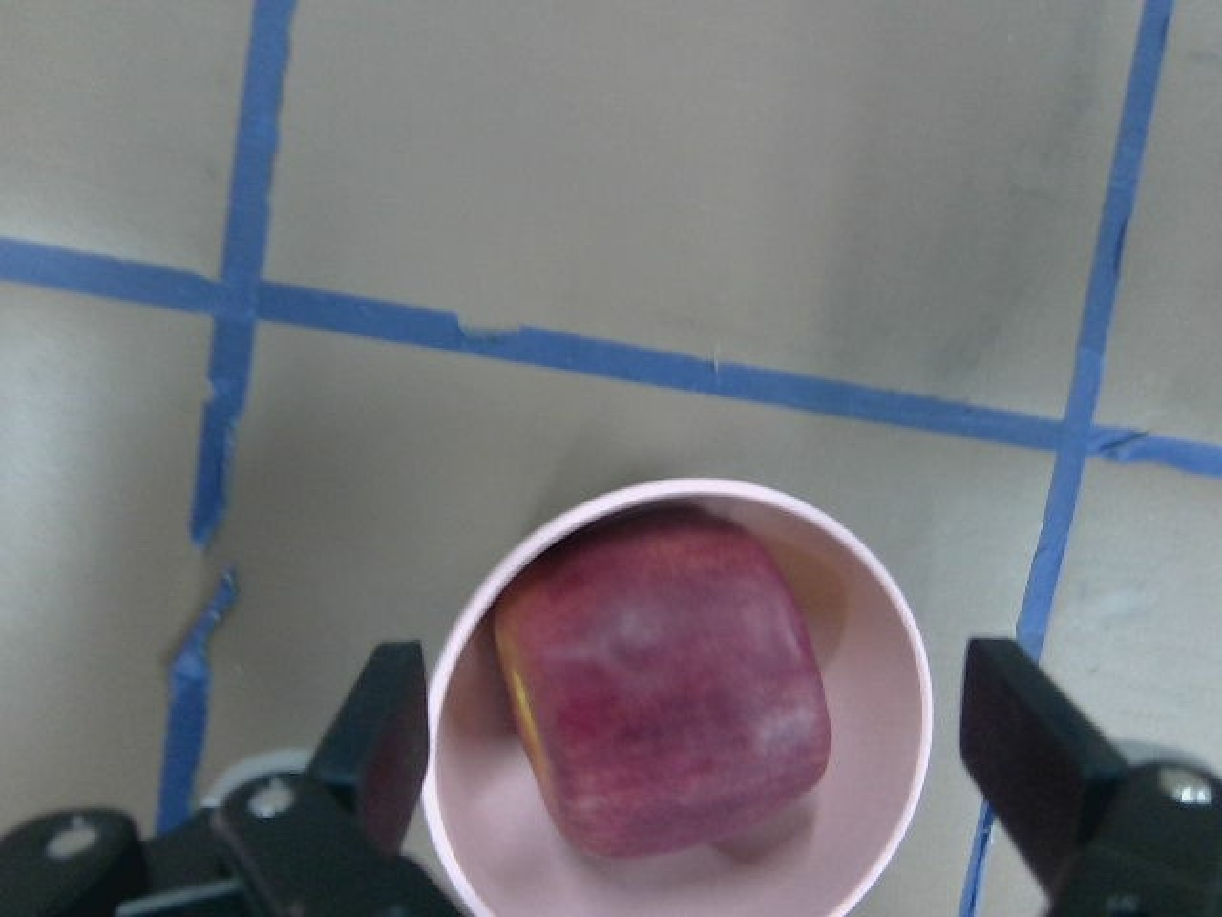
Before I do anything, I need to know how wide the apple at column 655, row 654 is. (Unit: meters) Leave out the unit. 0.067
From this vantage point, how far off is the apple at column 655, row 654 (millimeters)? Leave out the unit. 190
